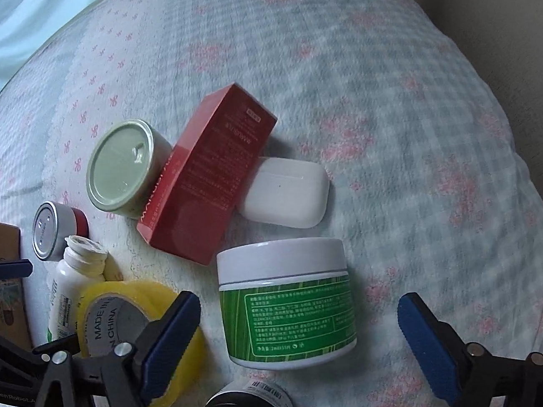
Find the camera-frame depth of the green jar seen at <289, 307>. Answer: Maybe 9.8 cm.
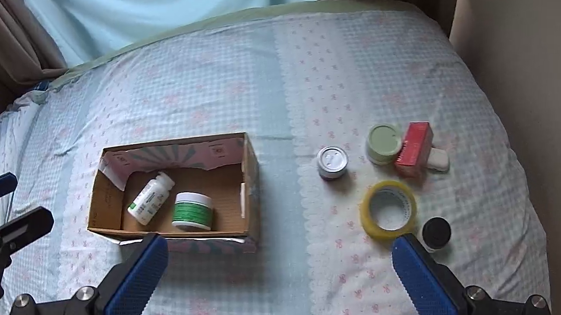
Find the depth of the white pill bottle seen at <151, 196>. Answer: Maybe 45.8 cm.
